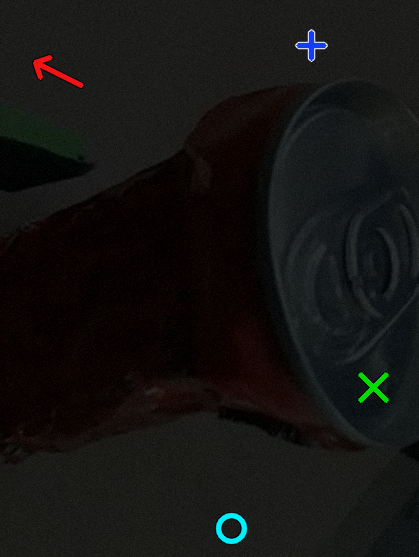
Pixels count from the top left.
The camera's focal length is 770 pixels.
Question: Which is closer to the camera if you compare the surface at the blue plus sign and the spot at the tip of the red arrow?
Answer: the spot at the tip of the red arrow

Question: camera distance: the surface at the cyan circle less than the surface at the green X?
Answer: no

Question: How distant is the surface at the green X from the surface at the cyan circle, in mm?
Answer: 154 millimetres

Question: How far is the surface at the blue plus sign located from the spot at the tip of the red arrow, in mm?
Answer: 101 millimetres

